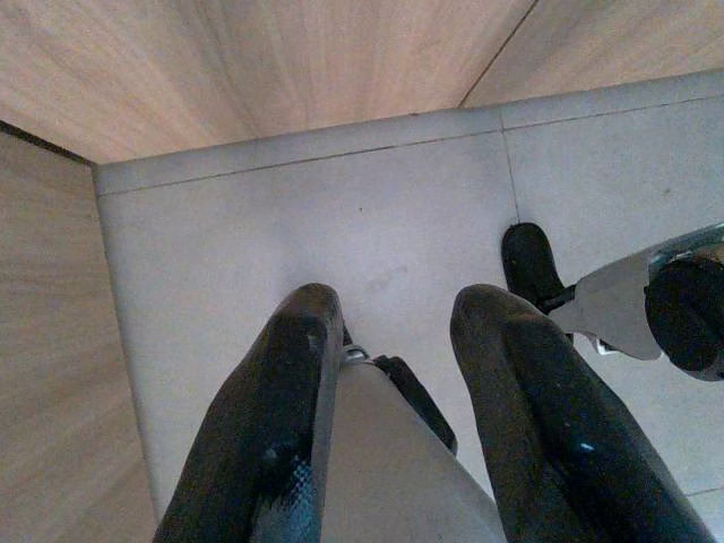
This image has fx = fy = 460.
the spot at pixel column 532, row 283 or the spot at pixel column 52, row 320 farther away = the spot at pixel column 532, row 283
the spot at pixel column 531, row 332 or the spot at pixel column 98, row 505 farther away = the spot at pixel column 98, row 505
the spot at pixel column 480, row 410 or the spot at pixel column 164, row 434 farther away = the spot at pixel column 164, row 434
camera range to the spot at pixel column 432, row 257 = 64.7cm
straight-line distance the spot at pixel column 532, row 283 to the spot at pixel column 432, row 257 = 13.9cm
